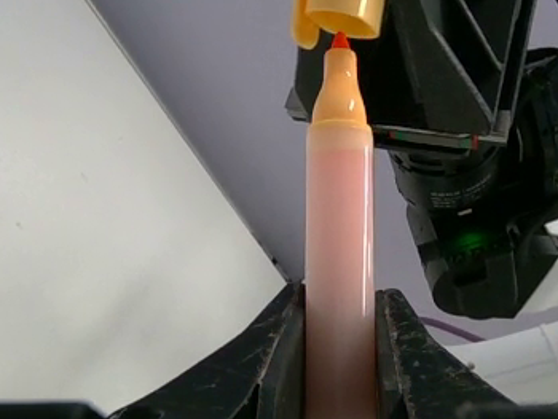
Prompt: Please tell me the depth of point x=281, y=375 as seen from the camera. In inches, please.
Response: 3.7 inches, roughly.

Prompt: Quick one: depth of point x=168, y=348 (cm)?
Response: 48.7 centimetres, roughly.

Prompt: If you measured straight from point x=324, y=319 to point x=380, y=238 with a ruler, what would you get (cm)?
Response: Close to 64.4 centimetres.

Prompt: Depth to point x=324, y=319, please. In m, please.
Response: 0.122 metres or so.

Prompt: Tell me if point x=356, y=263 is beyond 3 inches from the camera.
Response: Yes.

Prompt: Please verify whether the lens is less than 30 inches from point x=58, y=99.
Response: Yes.

